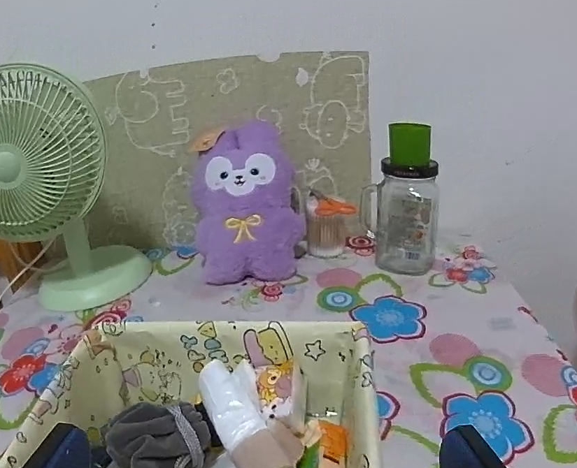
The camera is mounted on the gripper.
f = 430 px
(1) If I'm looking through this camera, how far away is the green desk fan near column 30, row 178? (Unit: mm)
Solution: 397
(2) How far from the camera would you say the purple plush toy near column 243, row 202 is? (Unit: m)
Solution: 0.528
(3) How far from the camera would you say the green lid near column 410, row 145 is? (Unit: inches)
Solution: 19.1
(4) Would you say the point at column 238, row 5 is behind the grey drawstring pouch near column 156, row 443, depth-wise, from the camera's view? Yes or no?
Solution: Yes.
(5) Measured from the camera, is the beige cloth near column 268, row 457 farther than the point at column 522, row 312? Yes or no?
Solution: No.
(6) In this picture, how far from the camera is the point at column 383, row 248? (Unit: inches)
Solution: 21.1
